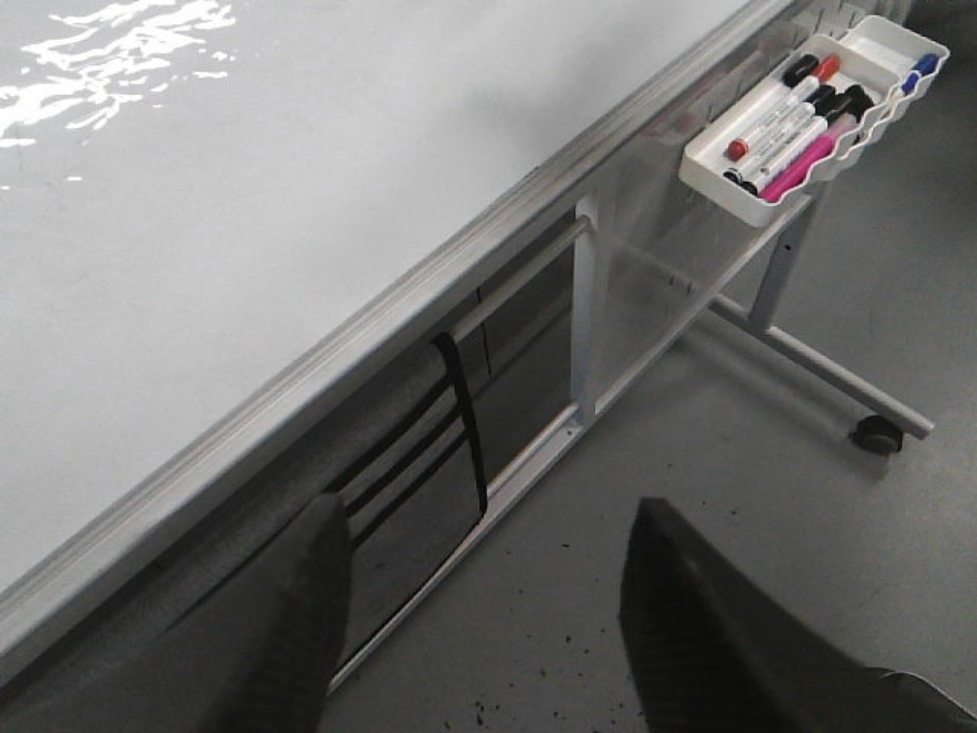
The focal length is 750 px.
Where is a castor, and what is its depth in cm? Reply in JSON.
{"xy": [880, 435], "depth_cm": 118.4}
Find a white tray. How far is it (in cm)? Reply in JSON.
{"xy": [808, 106], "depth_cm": 62.3}
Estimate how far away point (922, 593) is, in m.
1.09
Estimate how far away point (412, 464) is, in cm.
51.5
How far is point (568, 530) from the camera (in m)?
1.16
